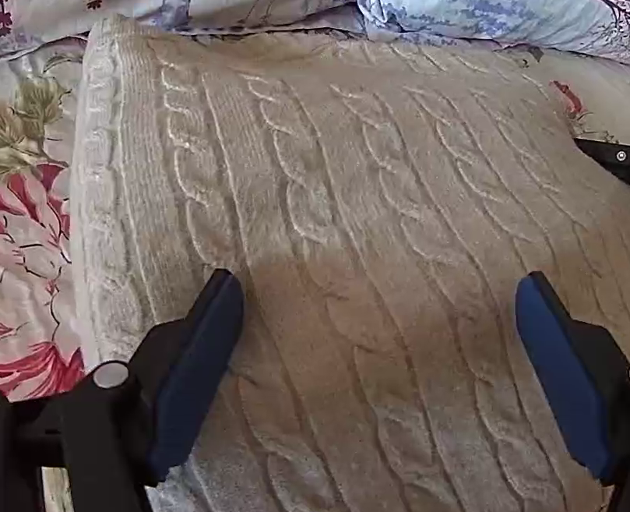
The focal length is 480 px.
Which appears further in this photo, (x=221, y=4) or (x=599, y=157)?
(x=221, y=4)

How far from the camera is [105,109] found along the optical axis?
141 millimetres

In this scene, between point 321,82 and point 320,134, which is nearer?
point 320,134

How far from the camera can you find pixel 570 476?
108mm

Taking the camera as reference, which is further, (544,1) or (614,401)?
(544,1)

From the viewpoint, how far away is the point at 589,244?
0.14 metres

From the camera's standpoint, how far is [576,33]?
28.7cm

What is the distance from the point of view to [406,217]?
0.13m

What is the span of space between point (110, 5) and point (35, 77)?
0.177ft

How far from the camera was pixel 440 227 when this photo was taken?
0.13m

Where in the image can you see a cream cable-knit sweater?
(352, 217)

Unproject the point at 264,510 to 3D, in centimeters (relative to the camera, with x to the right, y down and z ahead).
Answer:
(-1.2, 5.6, 9.4)

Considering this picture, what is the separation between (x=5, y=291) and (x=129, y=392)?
0.351 feet

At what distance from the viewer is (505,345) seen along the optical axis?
119 millimetres

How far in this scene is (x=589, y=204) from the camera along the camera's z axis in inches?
5.99

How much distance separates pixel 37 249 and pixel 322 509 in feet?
0.44

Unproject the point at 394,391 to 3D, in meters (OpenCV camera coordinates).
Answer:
(0.018, 0.032, 0.109)

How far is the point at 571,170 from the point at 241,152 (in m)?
0.12
